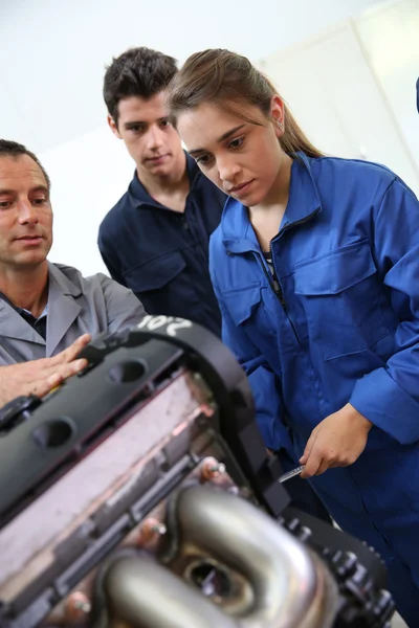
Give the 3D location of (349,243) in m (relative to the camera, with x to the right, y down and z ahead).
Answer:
(0.25, -0.13, 1.04)

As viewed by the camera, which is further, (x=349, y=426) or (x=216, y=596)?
(x=349, y=426)

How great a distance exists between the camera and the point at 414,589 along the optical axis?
1239mm

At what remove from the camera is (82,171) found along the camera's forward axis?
3.45 metres

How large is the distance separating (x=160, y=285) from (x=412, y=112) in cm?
215

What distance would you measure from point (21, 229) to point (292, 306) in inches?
24.3

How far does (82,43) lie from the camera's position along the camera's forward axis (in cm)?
310

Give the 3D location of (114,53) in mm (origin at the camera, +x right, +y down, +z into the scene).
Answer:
(-514, -1411, 3131)

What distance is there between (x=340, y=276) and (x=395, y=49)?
8.51ft

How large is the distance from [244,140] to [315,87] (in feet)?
7.92

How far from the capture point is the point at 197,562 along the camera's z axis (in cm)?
58

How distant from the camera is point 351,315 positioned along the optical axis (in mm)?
1051

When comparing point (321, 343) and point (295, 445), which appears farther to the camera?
point (295, 445)

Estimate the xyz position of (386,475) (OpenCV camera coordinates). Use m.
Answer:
(0.34, 0.31, 1.11)

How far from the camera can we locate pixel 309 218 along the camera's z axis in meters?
1.07

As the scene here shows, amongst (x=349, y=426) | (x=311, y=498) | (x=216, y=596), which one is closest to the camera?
(x=216, y=596)

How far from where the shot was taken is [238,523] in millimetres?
538

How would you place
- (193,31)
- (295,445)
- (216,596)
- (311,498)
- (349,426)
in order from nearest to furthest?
(216,596), (349,426), (295,445), (311,498), (193,31)

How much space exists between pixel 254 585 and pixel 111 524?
0.48 ft

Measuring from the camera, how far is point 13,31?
3070mm

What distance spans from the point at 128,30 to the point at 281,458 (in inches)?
103

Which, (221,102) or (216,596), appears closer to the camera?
(216,596)

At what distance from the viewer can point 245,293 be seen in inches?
45.4
